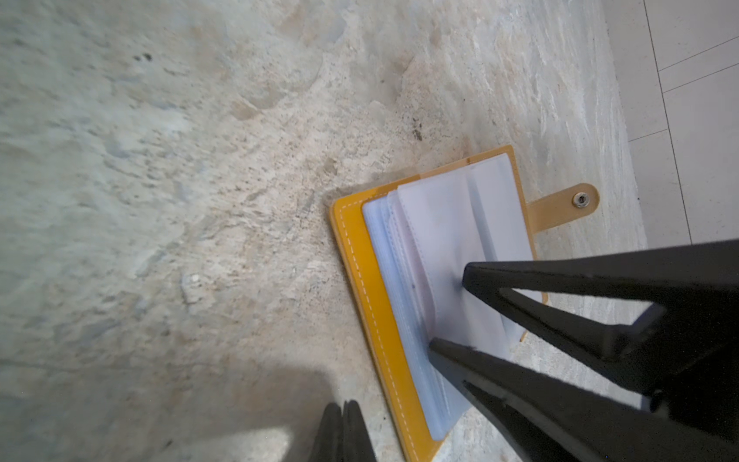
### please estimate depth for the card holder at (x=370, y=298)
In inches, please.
4.2 inches

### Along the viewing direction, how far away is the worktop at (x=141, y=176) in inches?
2.8 inches

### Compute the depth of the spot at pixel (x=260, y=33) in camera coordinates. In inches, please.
4.0 inches

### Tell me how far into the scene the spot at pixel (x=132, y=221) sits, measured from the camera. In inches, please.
2.7 inches

